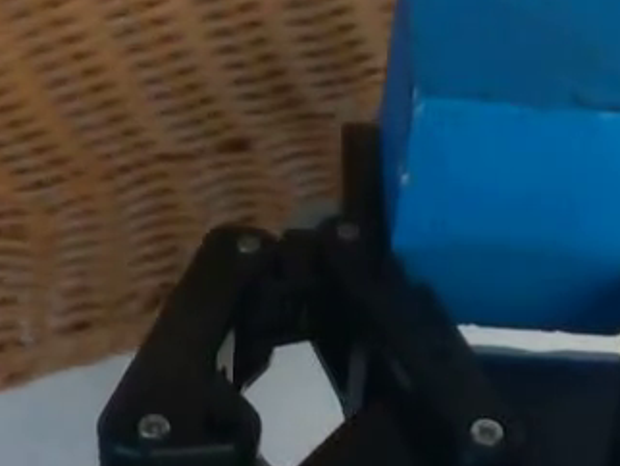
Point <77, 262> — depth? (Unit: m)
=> Roughly 0.358 m.
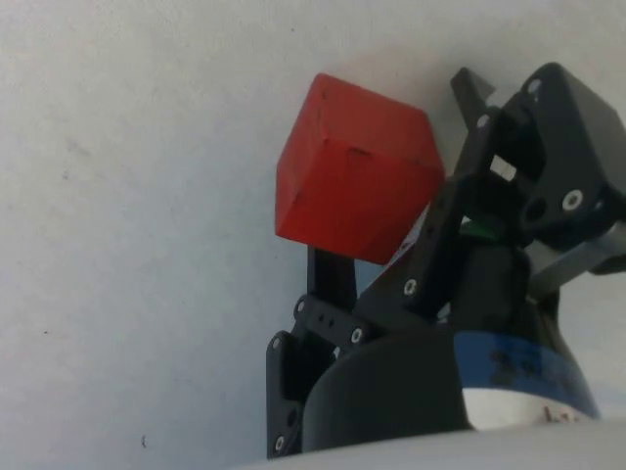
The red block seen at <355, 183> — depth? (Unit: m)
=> Roughly 0.213 m.
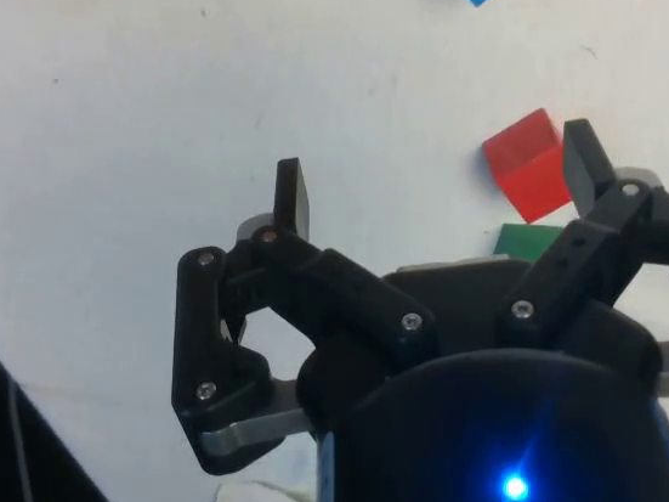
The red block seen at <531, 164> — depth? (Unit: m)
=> Roughly 0.495 m.
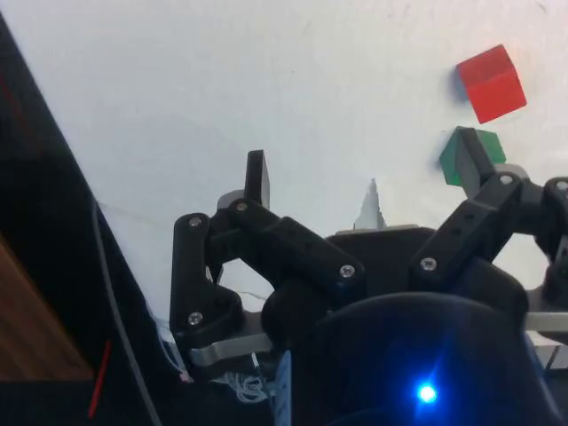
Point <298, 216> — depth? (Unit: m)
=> Roughly 0.735 m.
